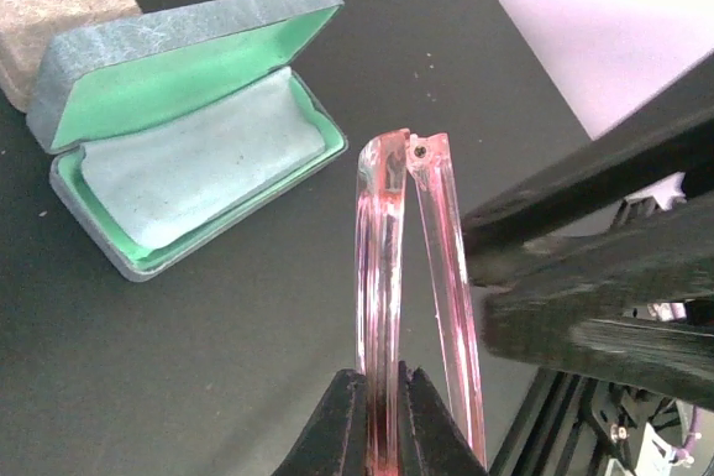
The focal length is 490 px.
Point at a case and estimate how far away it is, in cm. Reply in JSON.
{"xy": [124, 82], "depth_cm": 19.6}
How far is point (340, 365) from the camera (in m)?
0.275
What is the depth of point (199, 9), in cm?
20.2
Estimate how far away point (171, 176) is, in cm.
25.0
